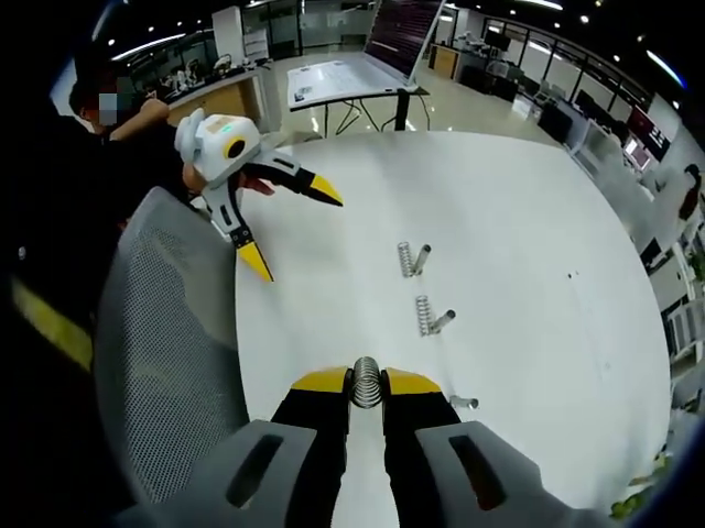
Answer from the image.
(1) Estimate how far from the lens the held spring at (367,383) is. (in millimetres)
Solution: Approximately 110 millimetres
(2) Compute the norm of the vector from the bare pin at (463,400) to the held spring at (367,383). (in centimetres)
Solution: Approximately 16.6 centimetres
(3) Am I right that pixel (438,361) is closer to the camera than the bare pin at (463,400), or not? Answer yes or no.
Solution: No
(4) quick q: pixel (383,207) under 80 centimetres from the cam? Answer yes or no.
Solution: Yes
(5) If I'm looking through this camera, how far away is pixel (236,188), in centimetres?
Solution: Approximately 24.1 centimetres
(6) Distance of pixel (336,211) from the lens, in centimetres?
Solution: Approximately 37.9 centimetres
